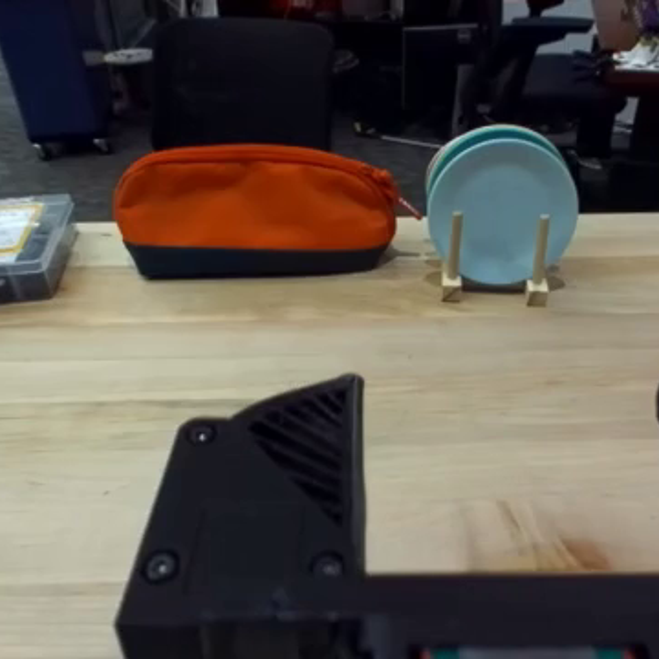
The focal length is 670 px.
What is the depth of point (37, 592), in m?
0.33
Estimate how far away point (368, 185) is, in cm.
55.3
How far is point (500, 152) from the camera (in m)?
0.50
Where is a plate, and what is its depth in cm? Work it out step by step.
Pixel: (507, 183)
Endpoints: (435, 245), (571, 177)
Span in pixels = sqrt((571 - 435)^2 + (245 - 177)^2) = 152 px
Real span: about 11.4 cm
Depth = focal length * real span / span in pixels = 670 * 11.4 / 152 = 50.2 cm
